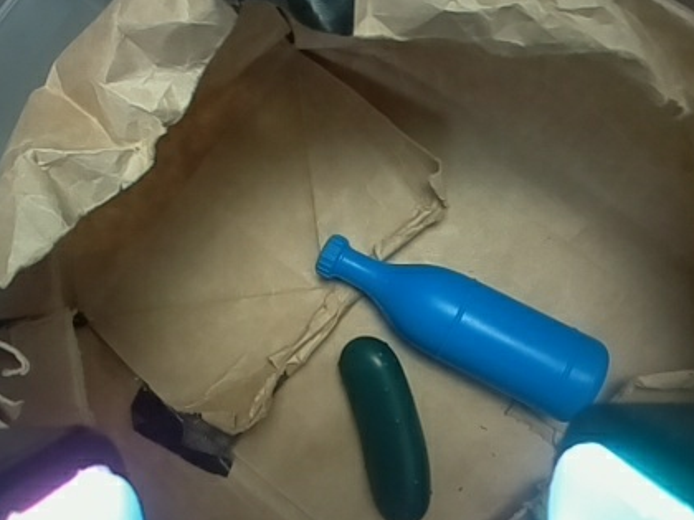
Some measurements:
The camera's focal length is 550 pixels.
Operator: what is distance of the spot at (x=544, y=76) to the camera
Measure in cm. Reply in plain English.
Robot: The distance between the lens and the spot at (x=544, y=76) is 19.1 cm.
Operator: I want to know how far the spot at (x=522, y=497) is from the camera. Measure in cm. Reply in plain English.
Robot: The camera is separated from the spot at (x=522, y=497) by 21.4 cm.
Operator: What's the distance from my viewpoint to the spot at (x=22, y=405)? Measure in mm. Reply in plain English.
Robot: Relative to the camera, the spot at (x=22, y=405) sits at a depth of 112 mm.
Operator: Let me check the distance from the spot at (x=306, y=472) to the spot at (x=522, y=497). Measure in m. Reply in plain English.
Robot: Taking depth into account, the spot at (x=306, y=472) and the spot at (x=522, y=497) are 0.086 m apart.
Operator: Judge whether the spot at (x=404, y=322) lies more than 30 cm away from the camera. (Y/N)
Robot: N
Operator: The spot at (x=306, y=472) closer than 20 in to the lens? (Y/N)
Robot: Y
